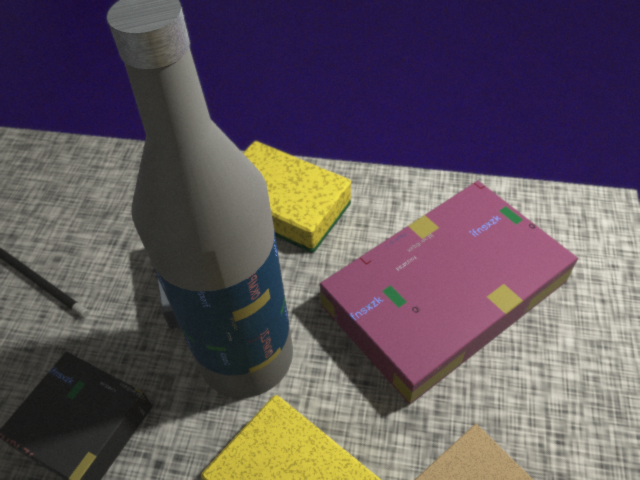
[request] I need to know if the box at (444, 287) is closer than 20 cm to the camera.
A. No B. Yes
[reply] A
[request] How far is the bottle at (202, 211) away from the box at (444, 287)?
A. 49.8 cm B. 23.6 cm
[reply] B
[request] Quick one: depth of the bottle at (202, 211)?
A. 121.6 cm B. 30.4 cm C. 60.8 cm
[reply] B
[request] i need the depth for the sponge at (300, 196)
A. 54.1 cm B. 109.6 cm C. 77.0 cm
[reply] A
